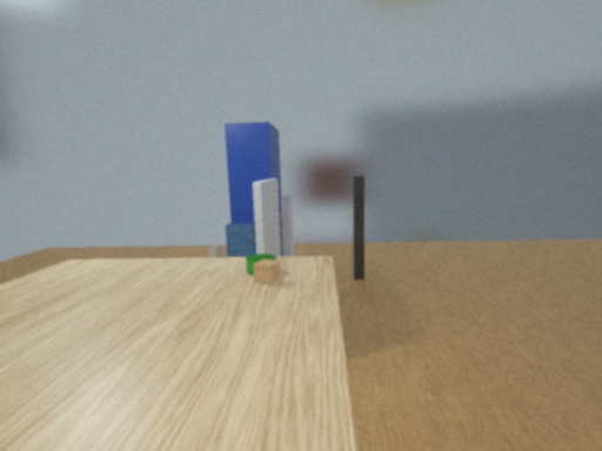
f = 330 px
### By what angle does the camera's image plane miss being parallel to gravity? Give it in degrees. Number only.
10

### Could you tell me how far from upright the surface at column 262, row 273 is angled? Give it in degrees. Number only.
0

